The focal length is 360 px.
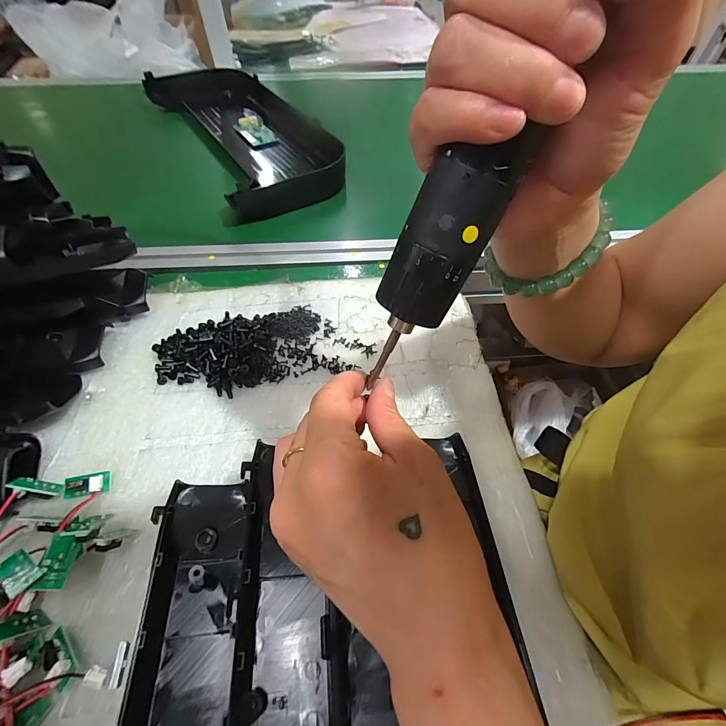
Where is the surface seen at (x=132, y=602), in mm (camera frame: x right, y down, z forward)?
(-136, 142, 215)

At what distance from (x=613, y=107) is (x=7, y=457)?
0.38 meters

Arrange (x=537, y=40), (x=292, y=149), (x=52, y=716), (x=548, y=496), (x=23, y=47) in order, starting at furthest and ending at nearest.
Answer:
1. (x=23, y=47)
2. (x=292, y=149)
3. (x=548, y=496)
4. (x=52, y=716)
5. (x=537, y=40)

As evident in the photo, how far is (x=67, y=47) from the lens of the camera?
1486mm

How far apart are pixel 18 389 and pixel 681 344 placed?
42.9 cm

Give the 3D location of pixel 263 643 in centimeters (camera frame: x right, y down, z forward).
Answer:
(-5.5, 15.7, 20.3)

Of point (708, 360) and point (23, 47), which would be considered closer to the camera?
point (708, 360)

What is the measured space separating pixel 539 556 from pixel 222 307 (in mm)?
338

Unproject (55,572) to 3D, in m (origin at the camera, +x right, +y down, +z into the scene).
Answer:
(-0.167, 0.114, 0.198)

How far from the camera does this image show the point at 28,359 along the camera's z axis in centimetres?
28.9

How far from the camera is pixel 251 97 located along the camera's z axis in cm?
73.8

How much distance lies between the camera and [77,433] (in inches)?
11.09

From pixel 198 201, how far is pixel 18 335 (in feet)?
1.50

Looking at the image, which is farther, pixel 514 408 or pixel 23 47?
pixel 23 47

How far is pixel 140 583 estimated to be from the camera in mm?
221

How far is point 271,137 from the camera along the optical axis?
617mm

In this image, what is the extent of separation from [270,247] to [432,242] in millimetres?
340

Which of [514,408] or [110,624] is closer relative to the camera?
[110,624]

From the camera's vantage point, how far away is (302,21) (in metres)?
1.15

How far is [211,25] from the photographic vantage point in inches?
36.37

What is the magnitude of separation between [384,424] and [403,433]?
0.034 ft

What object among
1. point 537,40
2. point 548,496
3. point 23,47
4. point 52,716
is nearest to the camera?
point 537,40

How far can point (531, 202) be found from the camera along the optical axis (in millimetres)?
156
